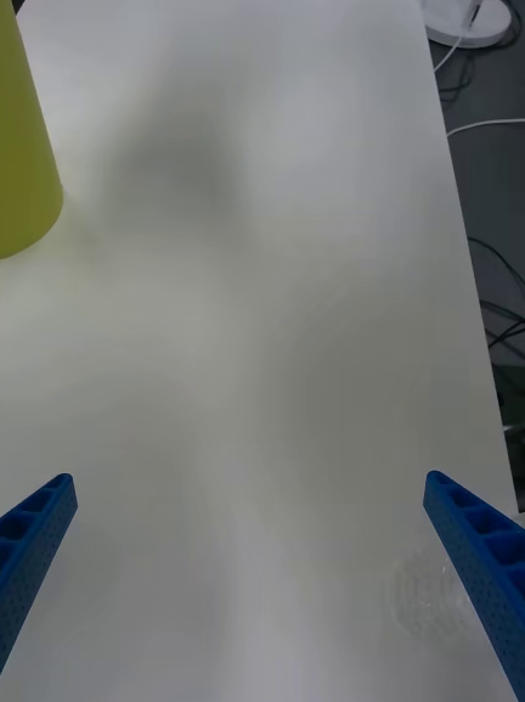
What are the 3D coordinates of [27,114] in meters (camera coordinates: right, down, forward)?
(-0.198, -0.199, 0.396)

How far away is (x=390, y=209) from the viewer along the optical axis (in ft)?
1.746

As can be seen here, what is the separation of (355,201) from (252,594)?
40.9 cm

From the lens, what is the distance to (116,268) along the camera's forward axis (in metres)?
0.471

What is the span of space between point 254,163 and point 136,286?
0.213 metres

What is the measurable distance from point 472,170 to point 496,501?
1.559m

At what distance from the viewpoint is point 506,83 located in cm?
189.6

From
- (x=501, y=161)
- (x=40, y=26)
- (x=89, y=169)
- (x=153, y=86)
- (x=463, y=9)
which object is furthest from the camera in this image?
(x=463, y=9)

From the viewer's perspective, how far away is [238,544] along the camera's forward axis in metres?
0.355

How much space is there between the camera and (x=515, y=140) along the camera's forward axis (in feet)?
5.682

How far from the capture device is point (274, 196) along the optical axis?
0.532 m

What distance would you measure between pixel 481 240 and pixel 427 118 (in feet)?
3.293

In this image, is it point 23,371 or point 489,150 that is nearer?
point 23,371

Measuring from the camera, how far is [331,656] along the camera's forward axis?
1.061 feet

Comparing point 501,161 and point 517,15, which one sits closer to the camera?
point 501,161

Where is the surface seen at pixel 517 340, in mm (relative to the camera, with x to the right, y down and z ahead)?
(705, -31, 1331)

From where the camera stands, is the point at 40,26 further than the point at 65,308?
Yes

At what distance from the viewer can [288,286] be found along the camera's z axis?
473 mm

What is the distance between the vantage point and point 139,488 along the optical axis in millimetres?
371

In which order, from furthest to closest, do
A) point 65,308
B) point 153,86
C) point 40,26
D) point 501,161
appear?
point 501,161
point 40,26
point 153,86
point 65,308

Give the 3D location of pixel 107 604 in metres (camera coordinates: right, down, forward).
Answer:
(-0.109, 0.177, 0.331)

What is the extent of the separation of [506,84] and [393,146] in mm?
1733

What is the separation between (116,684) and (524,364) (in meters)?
1.283
